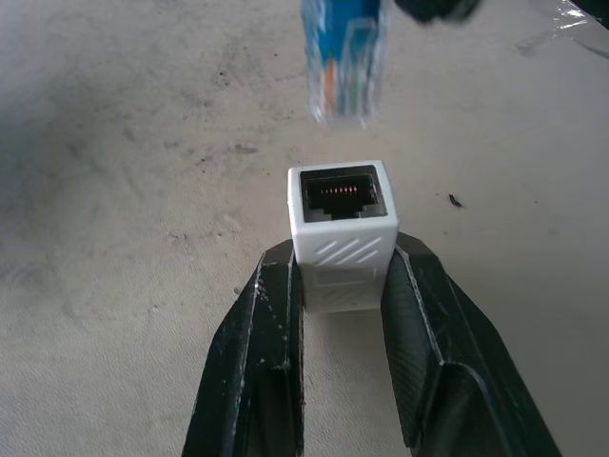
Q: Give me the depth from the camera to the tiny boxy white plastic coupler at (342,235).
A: 7.6 cm
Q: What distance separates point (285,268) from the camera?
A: 7.8 cm
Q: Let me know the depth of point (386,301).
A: 8.5 cm
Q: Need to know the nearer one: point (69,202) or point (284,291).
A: point (284,291)
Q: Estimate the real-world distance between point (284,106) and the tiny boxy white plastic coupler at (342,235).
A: 8.6 cm
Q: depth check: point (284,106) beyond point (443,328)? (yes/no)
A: yes
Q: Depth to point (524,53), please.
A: 15.0 cm
